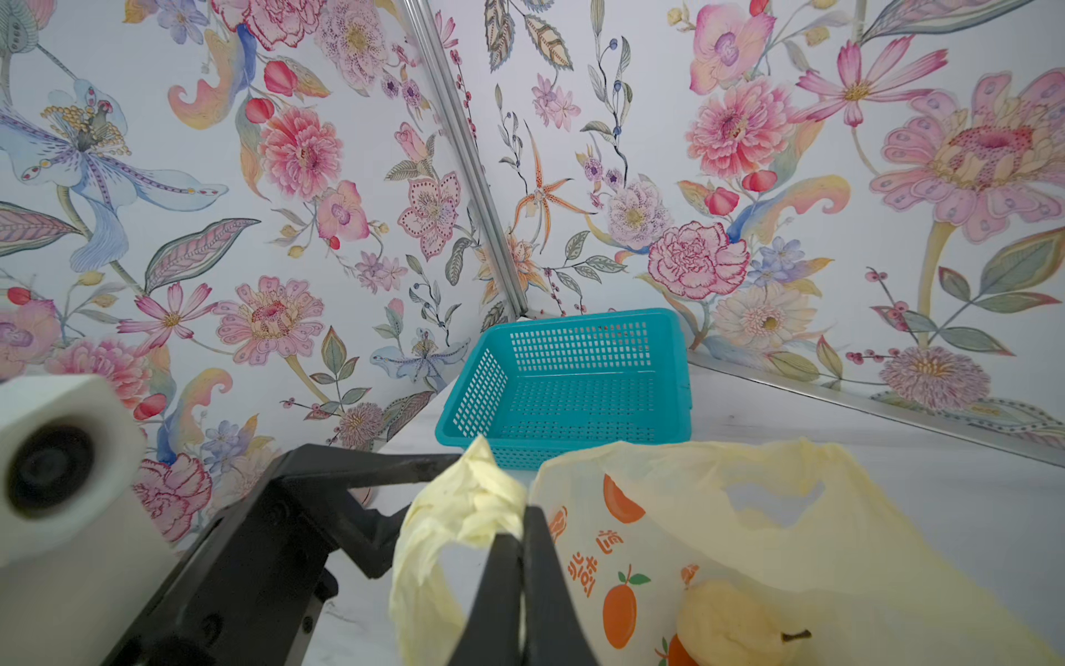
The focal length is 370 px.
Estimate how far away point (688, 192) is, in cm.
55.3
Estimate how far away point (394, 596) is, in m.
0.111
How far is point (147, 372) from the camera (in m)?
0.526
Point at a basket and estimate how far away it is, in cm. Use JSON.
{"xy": [578, 382], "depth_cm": 69.0}
